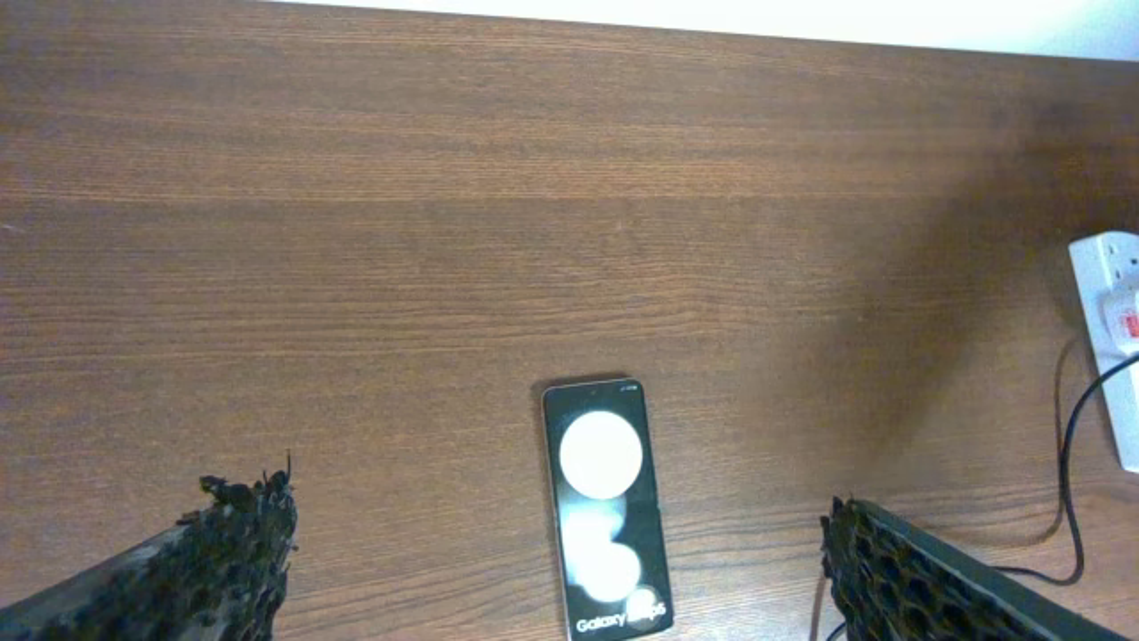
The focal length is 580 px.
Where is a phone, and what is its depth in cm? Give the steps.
Position in the image: (602, 474)
Opposite edges: (556, 516), (657, 505)
Apparent size = √((657 − 556)² + (516 − 505)²) = 102 px
Real size ≈ 6.9 cm
Depth = focal length × real size ÷ apparent size = 580 × 6.9 ÷ 102 = 39.2 cm
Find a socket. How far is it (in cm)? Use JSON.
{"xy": [1106, 255], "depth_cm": 50.0}
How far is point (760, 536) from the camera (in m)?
0.41
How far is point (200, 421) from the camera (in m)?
0.34
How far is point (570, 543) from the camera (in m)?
0.37
